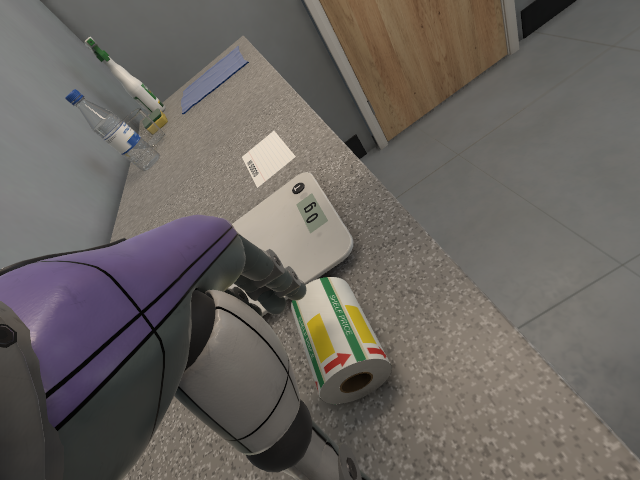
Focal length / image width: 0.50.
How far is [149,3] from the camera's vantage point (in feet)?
4.145

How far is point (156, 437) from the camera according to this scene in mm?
331

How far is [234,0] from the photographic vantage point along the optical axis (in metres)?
1.338

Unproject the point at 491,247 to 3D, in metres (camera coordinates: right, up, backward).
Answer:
(0.639, -0.028, -1.239)

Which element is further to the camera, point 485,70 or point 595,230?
point 485,70

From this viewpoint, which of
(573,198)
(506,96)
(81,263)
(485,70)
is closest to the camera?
(81,263)

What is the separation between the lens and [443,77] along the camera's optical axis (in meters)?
1.776

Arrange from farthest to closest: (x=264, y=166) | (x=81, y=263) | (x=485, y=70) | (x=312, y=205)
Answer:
(x=485, y=70)
(x=264, y=166)
(x=312, y=205)
(x=81, y=263)

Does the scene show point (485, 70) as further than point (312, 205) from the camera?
Yes

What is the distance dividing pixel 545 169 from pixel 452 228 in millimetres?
416

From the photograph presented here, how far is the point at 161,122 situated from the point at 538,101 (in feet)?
5.231

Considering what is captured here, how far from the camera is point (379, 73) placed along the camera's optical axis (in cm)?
165.6

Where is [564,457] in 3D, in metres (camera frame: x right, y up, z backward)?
(0.131, -0.116, -0.177)

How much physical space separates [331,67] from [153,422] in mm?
1775

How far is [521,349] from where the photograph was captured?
215 millimetres

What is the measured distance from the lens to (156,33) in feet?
4.345

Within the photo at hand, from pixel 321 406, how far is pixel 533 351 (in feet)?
0.512

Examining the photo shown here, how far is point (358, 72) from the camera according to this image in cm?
162.1

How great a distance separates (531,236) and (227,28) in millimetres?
1449

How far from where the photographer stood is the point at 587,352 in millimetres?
923

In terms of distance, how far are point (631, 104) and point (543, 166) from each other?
389 mm

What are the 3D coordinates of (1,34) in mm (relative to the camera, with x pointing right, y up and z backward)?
(-810, 523, -846)

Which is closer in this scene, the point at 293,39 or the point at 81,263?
the point at 81,263
